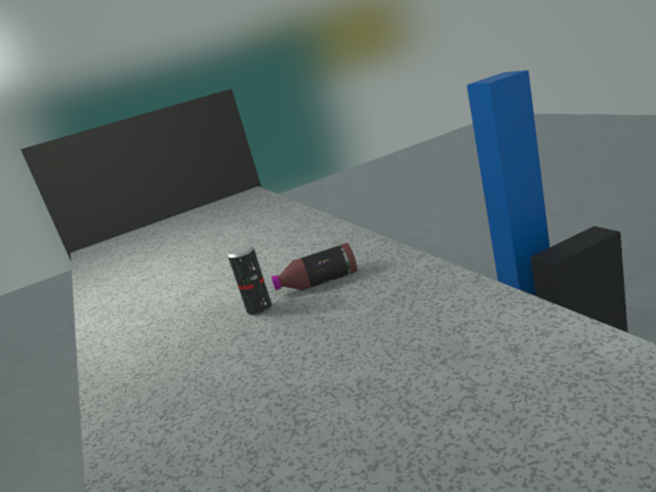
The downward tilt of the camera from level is 20 deg.
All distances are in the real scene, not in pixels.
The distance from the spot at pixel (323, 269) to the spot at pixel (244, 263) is 0.165 metres.
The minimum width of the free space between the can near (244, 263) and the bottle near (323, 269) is 0.018 metres.
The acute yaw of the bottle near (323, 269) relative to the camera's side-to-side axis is 15 deg.
